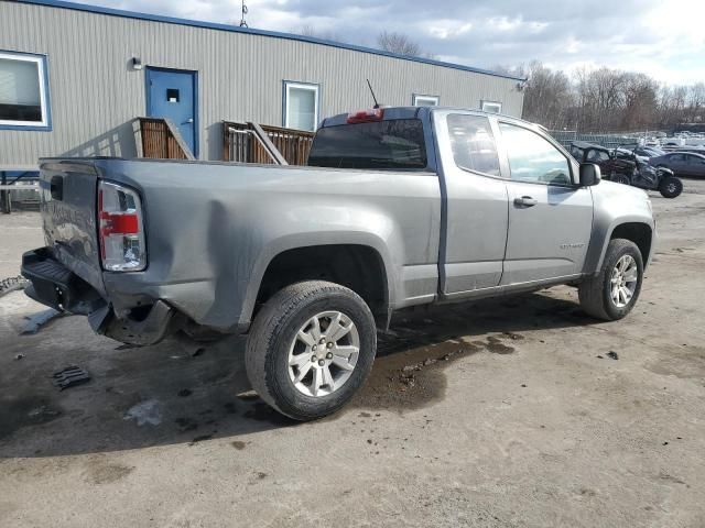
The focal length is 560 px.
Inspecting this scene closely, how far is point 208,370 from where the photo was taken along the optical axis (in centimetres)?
408

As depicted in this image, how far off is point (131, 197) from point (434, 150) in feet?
6.77

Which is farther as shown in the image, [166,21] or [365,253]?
[166,21]

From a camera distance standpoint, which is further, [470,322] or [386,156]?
[470,322]

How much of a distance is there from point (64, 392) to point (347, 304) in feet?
6.41

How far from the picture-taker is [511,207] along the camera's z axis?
4.17 m

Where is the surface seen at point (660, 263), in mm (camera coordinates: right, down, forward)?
(4615, -8, 8453)

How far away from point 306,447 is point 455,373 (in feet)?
4.71

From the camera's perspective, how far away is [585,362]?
4.36 m

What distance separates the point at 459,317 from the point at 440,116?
86.5 inches

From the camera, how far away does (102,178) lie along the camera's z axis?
2.72m

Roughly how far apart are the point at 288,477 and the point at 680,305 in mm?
5119

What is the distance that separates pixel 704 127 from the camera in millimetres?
77375

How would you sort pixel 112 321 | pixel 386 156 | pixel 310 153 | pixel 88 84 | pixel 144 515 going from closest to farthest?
pixel 144 515, pixel 112 321, pixel 386 156, pixel 310 153, pixel 88 84

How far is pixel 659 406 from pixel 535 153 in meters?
2.10

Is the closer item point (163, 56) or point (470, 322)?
point (470, 322)

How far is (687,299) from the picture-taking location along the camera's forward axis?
20.8 ft

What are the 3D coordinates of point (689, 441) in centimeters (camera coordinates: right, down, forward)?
(190, 100, 318)

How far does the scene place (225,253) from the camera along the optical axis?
9.44 feet

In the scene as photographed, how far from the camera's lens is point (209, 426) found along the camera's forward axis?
129 inches

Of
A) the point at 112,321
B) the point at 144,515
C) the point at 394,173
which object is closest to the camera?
the point at 144,515

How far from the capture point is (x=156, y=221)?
2676mm

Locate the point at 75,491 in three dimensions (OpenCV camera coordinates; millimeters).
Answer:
(-1288, 1057, 2621)
